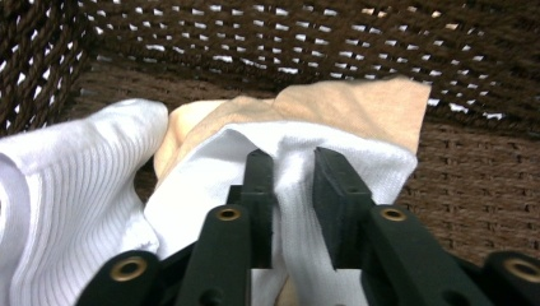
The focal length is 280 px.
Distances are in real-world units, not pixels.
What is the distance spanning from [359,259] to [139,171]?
143 mm

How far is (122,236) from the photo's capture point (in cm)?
13.4

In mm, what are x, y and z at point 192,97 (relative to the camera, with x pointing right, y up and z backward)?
(-54, 39, -195)

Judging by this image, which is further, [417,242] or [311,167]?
[311,167]

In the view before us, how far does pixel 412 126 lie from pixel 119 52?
0.207 m

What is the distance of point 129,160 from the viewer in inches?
5.58

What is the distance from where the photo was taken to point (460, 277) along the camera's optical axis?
50 mm

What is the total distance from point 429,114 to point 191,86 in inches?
6.81

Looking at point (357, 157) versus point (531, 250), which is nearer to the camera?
point (357, 157)

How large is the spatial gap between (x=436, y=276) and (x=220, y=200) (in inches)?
3.02

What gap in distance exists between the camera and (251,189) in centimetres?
7.7

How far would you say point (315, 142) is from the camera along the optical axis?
10.8 cm

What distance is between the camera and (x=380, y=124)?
158mm

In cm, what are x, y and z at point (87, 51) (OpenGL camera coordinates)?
(-12.7, 7.0, -19.1)

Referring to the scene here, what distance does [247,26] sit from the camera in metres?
0.169

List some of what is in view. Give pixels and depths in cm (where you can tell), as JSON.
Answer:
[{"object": "tan cloth", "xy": [355, 106], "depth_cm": 16.2}, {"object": "white sock", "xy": [355, 163]}]

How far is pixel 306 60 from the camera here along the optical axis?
0.616 feet

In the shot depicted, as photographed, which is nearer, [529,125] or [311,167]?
[311,167]
